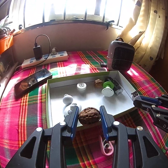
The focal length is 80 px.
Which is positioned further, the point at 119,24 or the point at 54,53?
the point at 119,24

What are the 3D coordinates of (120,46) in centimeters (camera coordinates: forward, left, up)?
(25.1, -13.3, 14.3)

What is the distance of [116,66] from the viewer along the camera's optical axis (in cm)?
30.4

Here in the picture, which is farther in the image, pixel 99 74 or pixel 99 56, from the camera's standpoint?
pixel 99 56

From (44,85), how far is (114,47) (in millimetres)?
281

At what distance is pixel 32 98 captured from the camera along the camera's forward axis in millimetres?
202

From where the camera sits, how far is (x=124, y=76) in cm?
31.0

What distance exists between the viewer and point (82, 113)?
0.334 feet

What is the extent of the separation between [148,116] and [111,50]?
0.876 feet

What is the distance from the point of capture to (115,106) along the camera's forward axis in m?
0.198

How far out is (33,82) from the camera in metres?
0.240

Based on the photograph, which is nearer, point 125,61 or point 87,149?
point 87,149

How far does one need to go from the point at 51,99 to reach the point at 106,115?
0.163 m

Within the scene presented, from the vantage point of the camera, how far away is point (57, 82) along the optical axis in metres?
0.229

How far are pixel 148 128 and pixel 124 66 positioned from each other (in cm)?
25.5

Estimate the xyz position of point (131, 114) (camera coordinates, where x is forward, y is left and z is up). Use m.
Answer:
(0.179, -0.130, -0.084)

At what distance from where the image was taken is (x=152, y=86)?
0.280 m
